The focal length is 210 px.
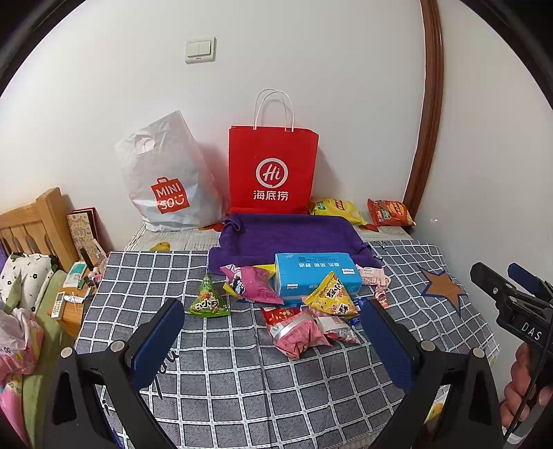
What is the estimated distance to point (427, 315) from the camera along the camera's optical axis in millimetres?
333

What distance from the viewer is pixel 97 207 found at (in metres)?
0.614

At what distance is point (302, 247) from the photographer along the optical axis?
0.521 metres

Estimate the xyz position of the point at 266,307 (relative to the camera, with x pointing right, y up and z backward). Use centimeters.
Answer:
(-0.9, -11.3, -34.6)

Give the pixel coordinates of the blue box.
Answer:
(316, 278)

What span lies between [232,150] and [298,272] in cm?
34.4

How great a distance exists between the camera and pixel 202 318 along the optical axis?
0.331 m

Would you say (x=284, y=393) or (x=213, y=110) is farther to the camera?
(x=213, y=110)

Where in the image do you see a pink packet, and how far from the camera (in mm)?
(299, 333), 270 mm

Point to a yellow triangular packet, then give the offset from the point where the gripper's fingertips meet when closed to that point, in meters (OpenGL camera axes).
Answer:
(332, 297), offset (0.094, -0.056, -0.187)

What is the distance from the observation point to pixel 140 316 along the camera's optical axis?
0.307 meters

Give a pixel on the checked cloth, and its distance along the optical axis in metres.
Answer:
(242, 380), 0.242 metres

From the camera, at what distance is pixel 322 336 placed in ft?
0.891

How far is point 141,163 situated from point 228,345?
44.4 cm

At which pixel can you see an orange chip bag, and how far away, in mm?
(391, 212), 680 mm

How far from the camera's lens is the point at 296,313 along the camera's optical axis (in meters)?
0.343

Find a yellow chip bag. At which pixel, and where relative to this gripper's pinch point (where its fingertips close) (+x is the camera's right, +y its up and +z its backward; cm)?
(337, 209), offset (20.7, 13.2, -52.0)

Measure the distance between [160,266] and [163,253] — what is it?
1.40 inches

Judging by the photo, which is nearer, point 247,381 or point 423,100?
point 247,381

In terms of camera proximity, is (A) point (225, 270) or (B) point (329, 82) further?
(B) point (329, 82)

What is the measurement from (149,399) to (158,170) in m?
0.472

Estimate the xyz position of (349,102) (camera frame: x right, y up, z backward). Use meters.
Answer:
(0.241, 0.433, -0.533)

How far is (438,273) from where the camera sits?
46.2 cm
